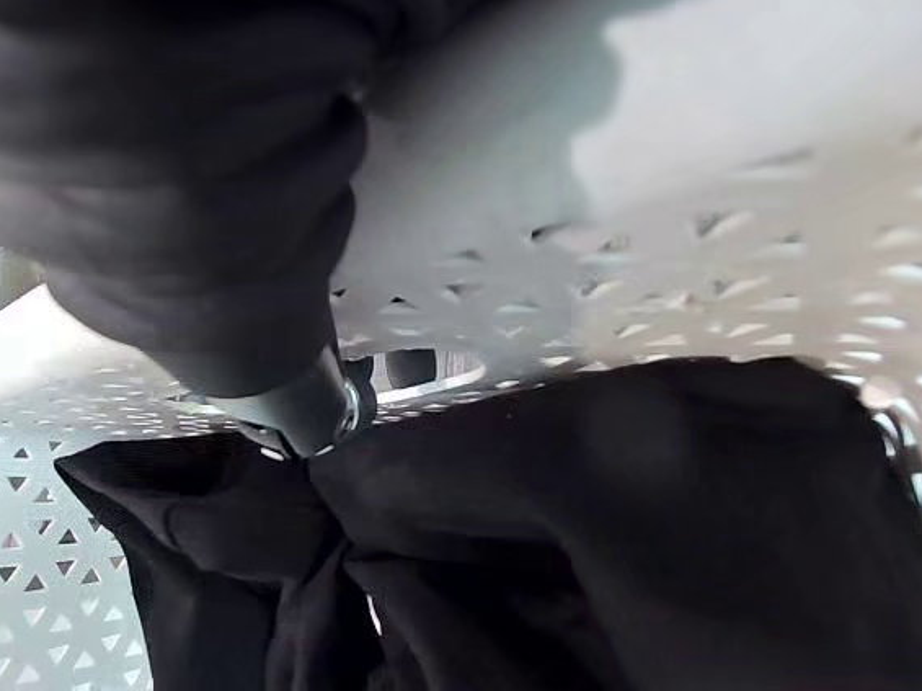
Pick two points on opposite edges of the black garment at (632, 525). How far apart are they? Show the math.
True size ~ 28.3 cm
Endpoints: (106, 525), (921, 525)
Size in pixels = 921 - 106 = 815 px
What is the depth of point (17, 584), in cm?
20.8
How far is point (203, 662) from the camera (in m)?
0.192
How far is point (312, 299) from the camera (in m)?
0.069
